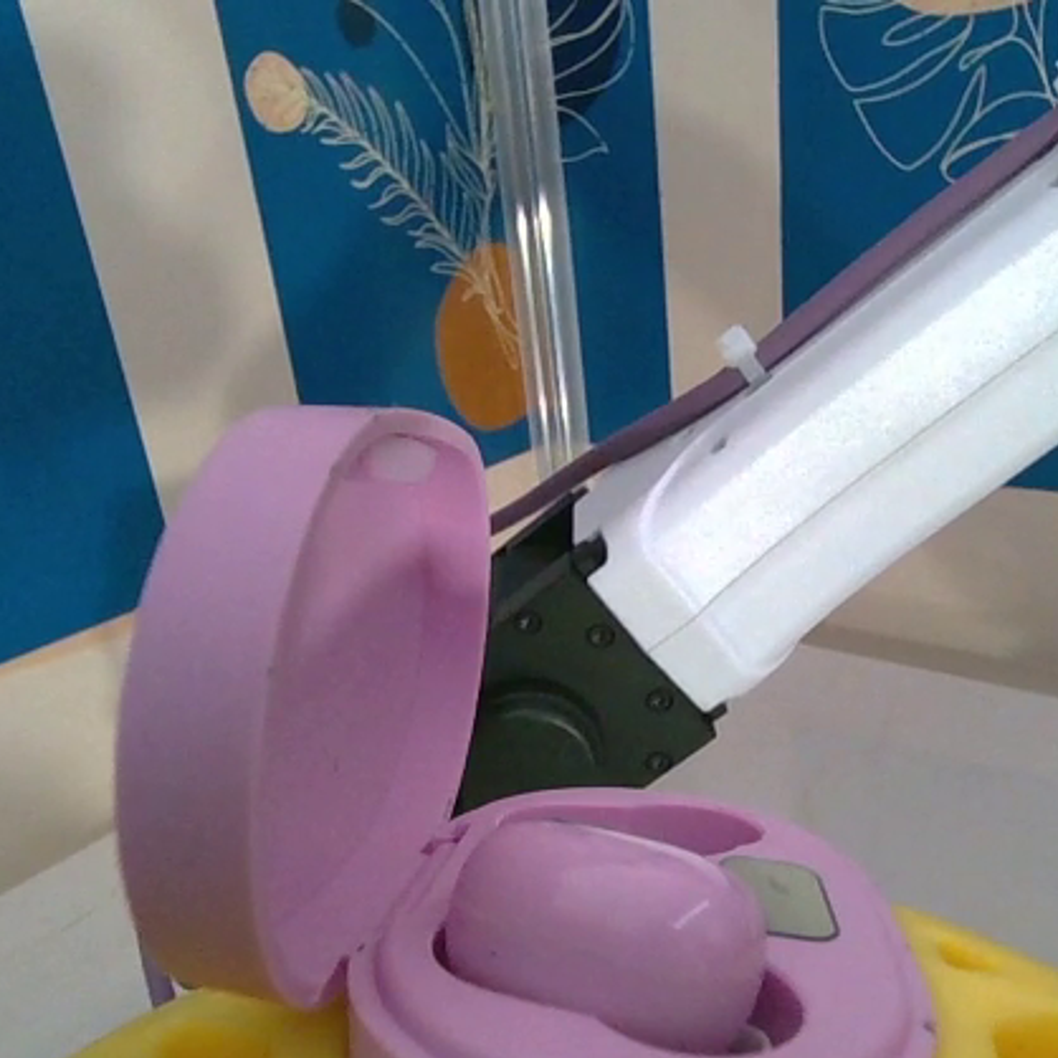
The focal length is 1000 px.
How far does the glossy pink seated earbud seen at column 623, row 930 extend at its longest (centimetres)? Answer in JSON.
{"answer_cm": 2.0}
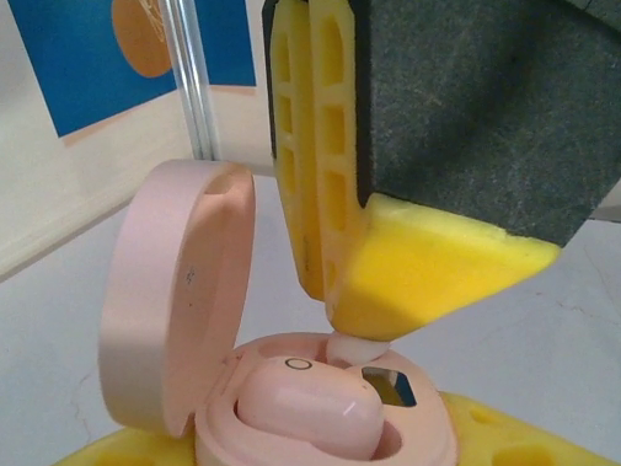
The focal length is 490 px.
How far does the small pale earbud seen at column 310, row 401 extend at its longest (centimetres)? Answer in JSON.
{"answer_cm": 2.0}
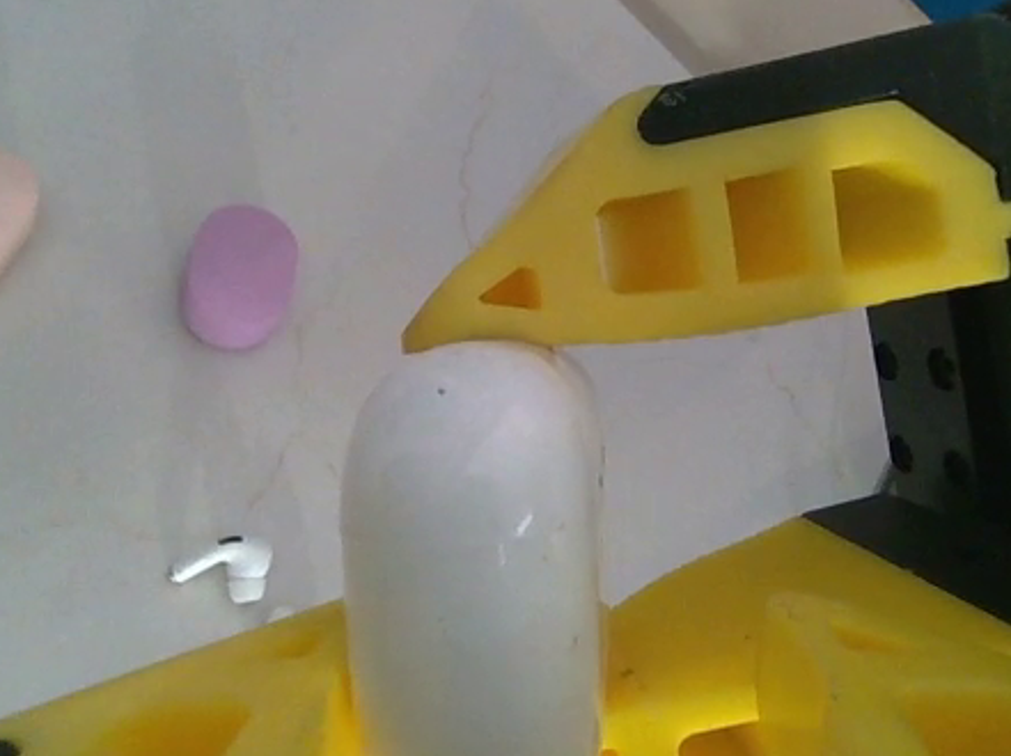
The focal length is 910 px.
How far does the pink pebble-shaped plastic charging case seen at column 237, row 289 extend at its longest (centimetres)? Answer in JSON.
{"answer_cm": 6.0}
